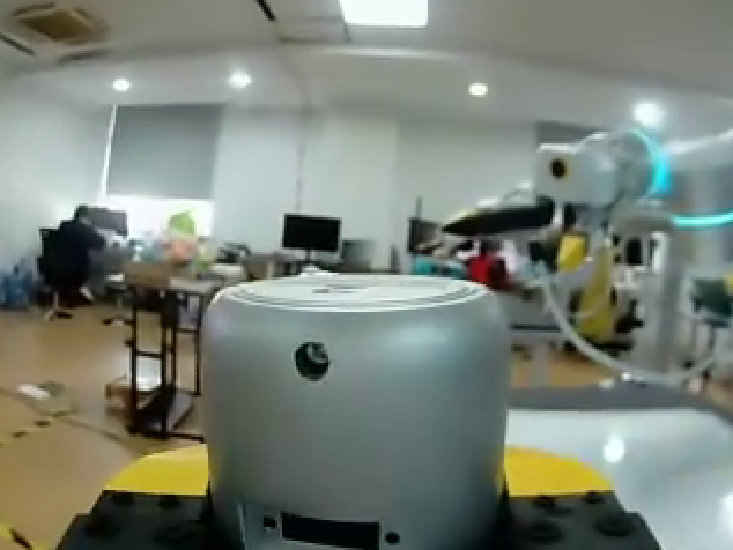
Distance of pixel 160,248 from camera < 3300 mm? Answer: yes
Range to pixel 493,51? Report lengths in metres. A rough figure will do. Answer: about 3.65 m
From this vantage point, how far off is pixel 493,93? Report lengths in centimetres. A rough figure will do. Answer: about 439 cm
